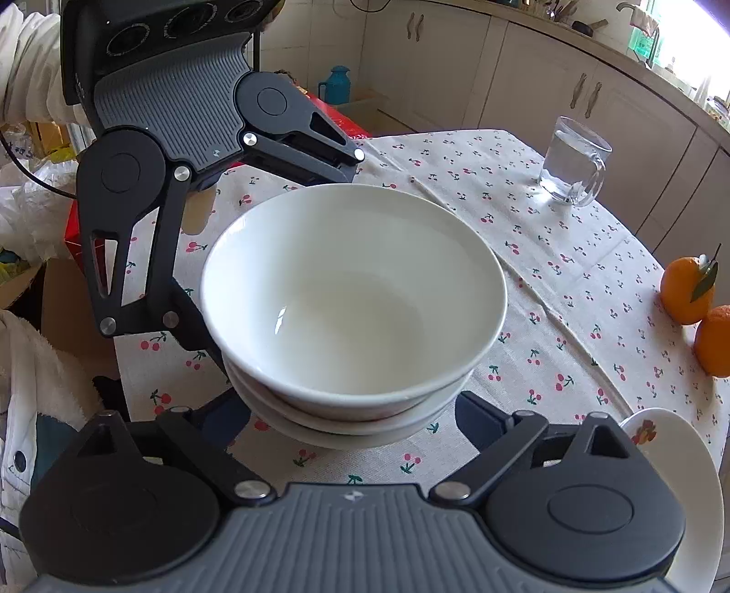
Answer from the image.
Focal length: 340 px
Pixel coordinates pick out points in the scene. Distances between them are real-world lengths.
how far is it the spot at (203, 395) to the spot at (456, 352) 138 mm
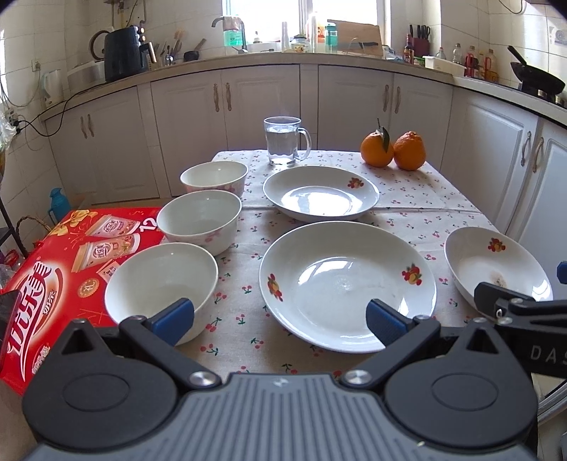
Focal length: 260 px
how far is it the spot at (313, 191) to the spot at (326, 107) 918 mm
